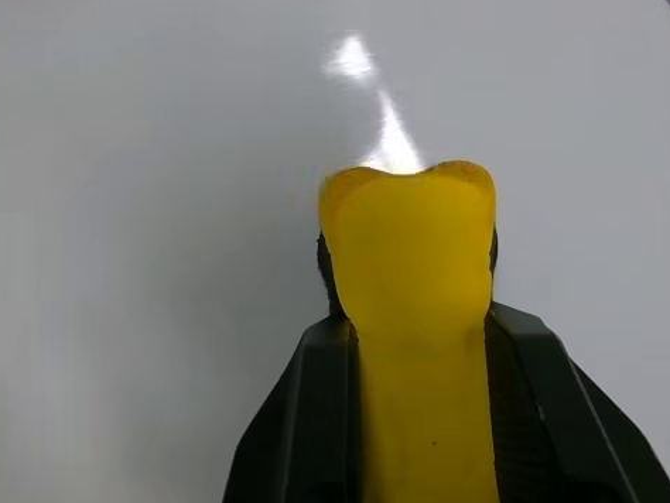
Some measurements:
Of the two, pixel (89, 488) and pixel (402, 315), the farther is pixel (89, 488).
The scene depth at the eraser located at (421, 365) is 3.4 inches.
From the lens, pixel (469, 143) is about 5.5 inches away.
From the look of it, pixel (498, 450) is 3.3 inches from the camera.
The range from the camera to pixel (551, 361) is 2.9 inches.
The scene depth at pixel (460, 466) is 3.3 inches.
The camera is separated from pixel (477, 482) by 3.3 inches.
A string stretched from pixel (460, 466) to pixel (498, 450) would measure 0.3 inches.
